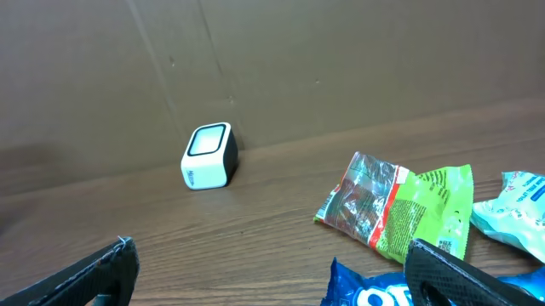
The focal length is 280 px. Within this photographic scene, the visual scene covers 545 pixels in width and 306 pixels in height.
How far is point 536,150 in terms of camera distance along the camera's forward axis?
0.390 metres

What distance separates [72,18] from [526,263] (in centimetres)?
82.8

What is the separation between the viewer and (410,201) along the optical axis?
0.296m

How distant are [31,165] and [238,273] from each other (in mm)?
764

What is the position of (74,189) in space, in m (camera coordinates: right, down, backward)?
(-0.512, 0.098, -0.716)

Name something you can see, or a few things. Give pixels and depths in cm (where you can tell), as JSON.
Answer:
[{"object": "Oreo pack", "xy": [365, 294]}, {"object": "scanner", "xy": [209, 156], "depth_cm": 51.2}]

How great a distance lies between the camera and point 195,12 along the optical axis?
54.9 cm

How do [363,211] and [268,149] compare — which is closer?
[363,211]

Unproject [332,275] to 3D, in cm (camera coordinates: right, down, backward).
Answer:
(5.6, 11.1, -24.6)

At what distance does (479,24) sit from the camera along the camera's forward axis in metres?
0.502

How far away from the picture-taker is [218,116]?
63.7cm

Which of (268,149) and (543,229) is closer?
(543,229)

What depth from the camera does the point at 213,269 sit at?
346mm

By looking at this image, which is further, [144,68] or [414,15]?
[144,68]

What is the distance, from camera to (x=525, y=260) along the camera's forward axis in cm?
25.5

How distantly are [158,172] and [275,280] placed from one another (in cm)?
46.3

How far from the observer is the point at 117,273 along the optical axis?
83 millimetres

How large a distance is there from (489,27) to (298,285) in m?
0.566
